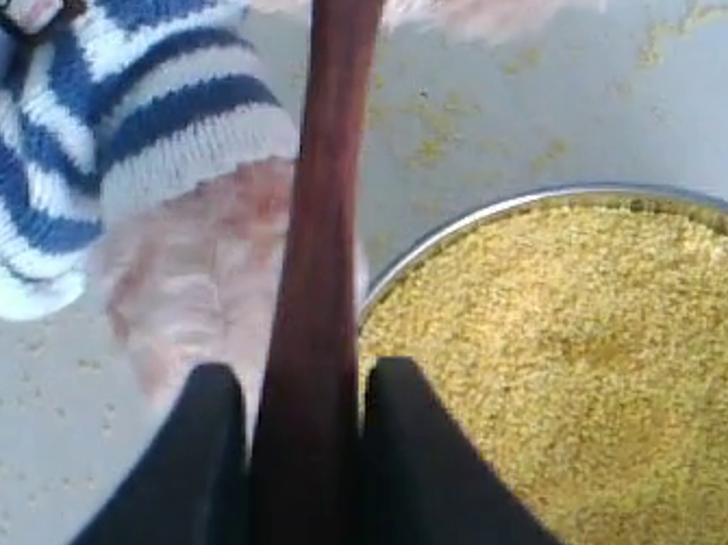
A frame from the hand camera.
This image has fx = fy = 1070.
Q: How far is the surface at 46,322 from me, looking through this camera?
A: The depth is 0.332 metres.
Q: Would you say the surface at 105,129 or the surface at 646,337 is farther from the camera?
A: The farther one is the surface at 646,337.
Q: From the camera, how far is the surface at 177,107?
A: Close to 0.199 metres.
Q: Find the distance between the surface at 635,372 and the camera.
A: Estimated at 0.267 metres.
Q: Who's closer to the camera, the surface at 585,398 or the surface at 146,116?
A: The nearer one is the surface at 146,116.
